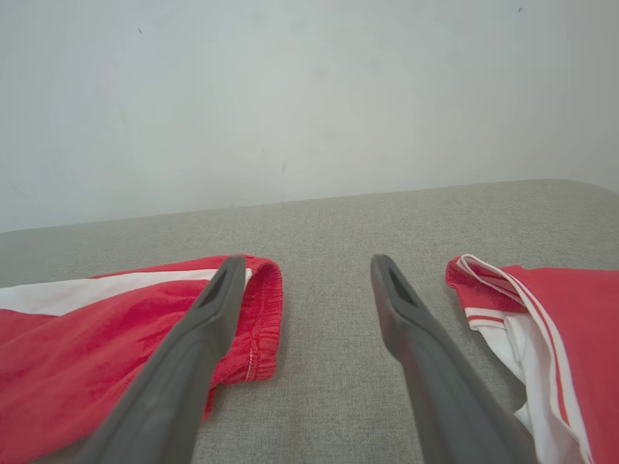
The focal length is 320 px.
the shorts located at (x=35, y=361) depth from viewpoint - 19.1cm
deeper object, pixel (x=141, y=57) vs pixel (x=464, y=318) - pixel (x=141, y=57)
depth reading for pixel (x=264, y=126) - 50.9cm
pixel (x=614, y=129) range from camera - 46.5cm
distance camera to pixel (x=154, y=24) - 44.1cm
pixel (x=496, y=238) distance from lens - 28.7cm
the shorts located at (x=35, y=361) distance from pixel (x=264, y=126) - 41.5cm
